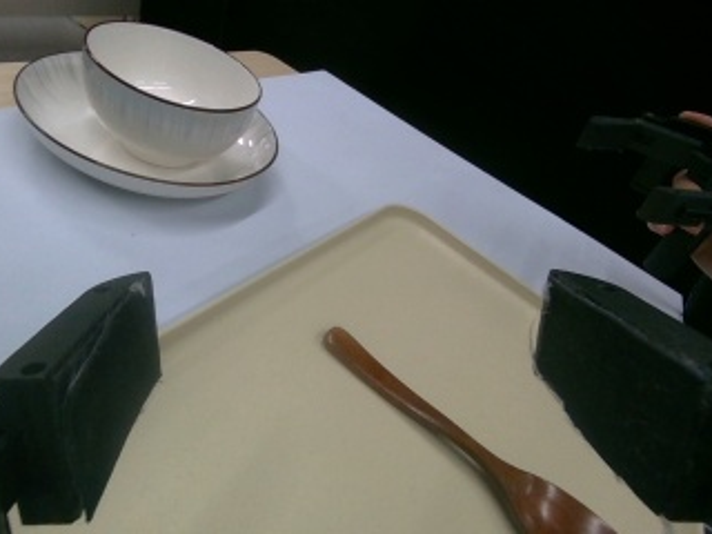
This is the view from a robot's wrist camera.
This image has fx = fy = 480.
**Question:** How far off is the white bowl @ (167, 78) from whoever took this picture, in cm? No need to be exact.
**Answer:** 36 cm

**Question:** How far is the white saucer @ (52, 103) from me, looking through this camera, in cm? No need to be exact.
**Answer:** 34 cm

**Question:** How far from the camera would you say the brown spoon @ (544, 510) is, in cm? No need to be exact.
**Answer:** 23 cm

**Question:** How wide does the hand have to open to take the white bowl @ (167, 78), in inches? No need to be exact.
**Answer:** 4 in

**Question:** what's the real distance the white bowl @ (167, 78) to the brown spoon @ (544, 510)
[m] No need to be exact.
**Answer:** 0.36 m

